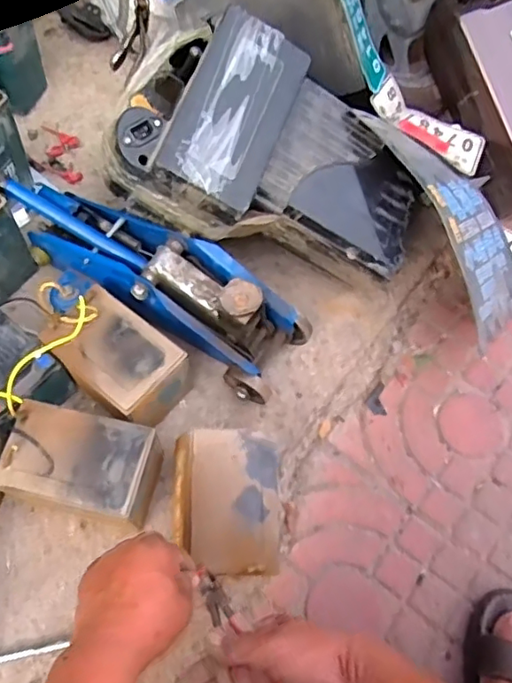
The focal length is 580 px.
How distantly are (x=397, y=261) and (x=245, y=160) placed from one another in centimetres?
24.1

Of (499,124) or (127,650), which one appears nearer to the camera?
(127,650)

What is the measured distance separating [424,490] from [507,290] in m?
0.300

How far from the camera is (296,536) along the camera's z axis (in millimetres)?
718

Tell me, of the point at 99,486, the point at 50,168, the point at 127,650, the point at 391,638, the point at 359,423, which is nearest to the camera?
the point at 127,650

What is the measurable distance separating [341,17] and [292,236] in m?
0.292

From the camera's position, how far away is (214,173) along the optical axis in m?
0.616

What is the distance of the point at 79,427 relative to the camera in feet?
2.031

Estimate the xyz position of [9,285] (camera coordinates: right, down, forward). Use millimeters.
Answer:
(-336, -76, 791)

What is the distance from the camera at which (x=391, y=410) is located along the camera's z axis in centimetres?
78.2

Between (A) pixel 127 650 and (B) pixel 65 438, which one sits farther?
(B) pixel 65 438

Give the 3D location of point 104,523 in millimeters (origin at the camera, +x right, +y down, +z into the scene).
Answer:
(-179, 215, 674)

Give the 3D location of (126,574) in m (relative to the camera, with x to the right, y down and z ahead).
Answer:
(-0.101, 0.182, 0.446)

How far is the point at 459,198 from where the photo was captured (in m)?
0.771

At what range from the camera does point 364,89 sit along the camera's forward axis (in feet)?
2.627

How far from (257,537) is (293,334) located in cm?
26.3

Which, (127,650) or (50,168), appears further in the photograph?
(50,168)

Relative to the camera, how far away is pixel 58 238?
740 mm

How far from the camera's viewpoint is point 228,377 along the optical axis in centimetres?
73.3

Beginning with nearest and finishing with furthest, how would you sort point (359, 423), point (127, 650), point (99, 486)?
point (127, 650)
point (99, 486)
point (359, 423)

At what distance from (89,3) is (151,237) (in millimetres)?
592

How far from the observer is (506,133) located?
2.779ft

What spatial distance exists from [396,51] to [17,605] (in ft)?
3.023
